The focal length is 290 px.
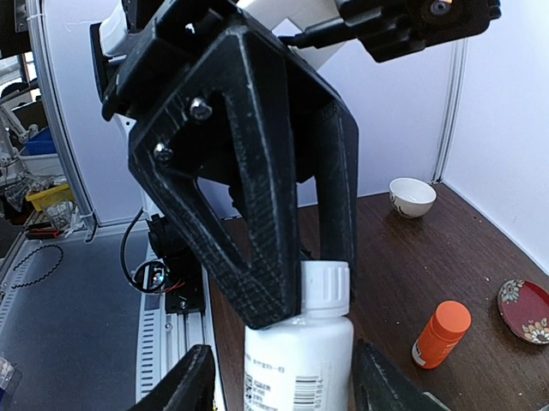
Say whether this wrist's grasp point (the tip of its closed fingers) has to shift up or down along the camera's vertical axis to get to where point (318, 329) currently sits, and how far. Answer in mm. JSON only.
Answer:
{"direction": "up", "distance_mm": 23}

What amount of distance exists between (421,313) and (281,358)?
0.463 metres

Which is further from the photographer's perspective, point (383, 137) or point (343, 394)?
point (383, 137)

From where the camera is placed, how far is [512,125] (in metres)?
0.538

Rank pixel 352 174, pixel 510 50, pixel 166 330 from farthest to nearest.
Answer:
pixel 510 50
pixel 166 330
pixel 352 174

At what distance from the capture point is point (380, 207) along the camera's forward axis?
0.697 meters

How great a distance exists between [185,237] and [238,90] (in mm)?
45

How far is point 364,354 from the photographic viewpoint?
85mm

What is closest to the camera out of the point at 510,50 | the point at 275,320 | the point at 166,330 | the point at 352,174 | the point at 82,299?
the point at 275,320

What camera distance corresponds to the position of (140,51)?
80 mm

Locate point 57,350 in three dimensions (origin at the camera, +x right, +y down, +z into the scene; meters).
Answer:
(-0.377, 0.252, 0.353)

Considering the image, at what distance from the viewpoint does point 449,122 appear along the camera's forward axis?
2.440ft

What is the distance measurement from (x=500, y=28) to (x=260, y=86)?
2.654ft

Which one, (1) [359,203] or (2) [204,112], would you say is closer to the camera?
(2) [204,112]

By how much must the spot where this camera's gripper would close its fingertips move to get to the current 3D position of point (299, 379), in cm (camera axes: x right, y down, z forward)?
(0.4, -1.0, -2.8)

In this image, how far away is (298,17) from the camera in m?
0.100

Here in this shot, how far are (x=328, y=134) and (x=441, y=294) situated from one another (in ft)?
1.598

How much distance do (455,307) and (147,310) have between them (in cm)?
48.1

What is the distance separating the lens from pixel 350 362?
0.073m

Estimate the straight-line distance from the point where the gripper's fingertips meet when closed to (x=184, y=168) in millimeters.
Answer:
75

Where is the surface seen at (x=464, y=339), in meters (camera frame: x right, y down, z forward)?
(0.305, 0.224, 0.374)

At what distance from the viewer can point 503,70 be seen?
0.521 metres

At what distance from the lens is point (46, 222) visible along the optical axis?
65.2 centimetres

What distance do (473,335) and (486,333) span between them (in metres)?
0.029

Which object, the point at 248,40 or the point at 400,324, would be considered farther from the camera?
the point at 400,324

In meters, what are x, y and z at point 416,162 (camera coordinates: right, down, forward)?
(0.416, -0.124, 0.808)

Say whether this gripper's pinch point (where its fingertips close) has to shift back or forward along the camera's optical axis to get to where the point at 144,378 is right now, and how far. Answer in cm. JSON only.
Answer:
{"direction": "forward", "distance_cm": 25.0}
